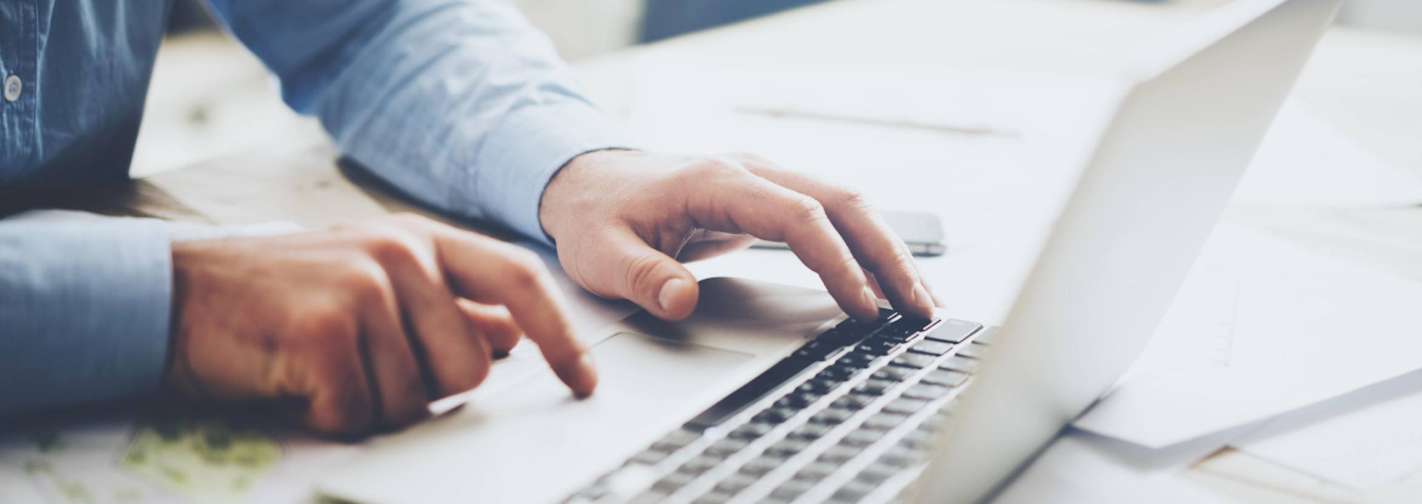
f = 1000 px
The scene depth at the smartphone is 53 centimetres.
